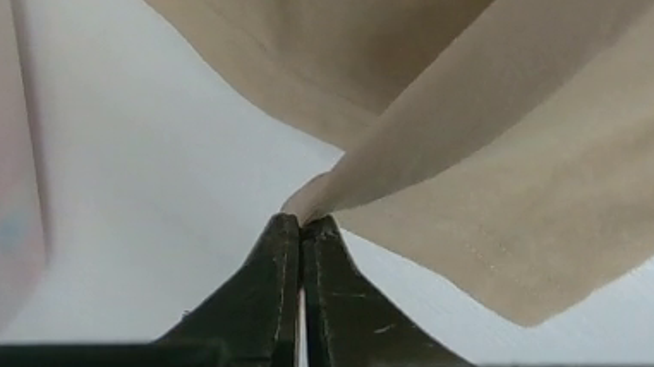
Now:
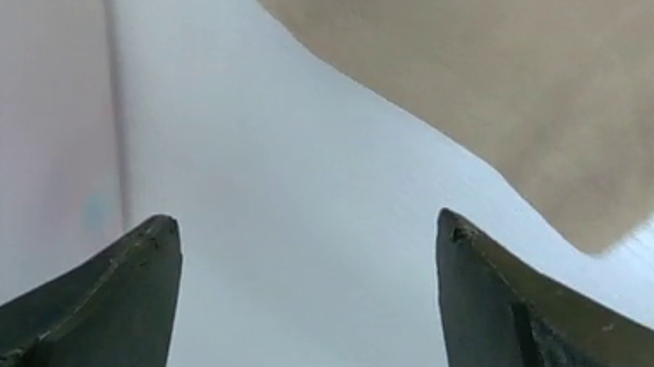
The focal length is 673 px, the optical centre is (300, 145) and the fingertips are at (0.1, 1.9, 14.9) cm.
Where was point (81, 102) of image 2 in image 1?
out of view
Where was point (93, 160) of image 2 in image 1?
[4, 174]
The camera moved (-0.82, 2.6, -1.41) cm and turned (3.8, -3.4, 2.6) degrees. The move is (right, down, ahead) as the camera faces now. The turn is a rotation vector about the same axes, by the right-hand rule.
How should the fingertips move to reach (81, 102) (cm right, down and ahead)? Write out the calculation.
Match in image 1: out of view, so can't triangulate
Estimated depth ~ 26.5 cm
Right of the camera = (x - centre x) * depth / focal length = (81 - 300) * 26.5 / 673 = -8.6 cm
Down from the camera = (y - centre y) * depth / focal length = (102 - 145) * 26.5 / 673 = -1.7 cm
From the fingertips = (right, down, depth) - fingertips = (-8.6, -1.7, 26.5) - (0.1, 1.9, 14.9) = (-8.7, -3.6, 11.6) cm
Between the fingers? no
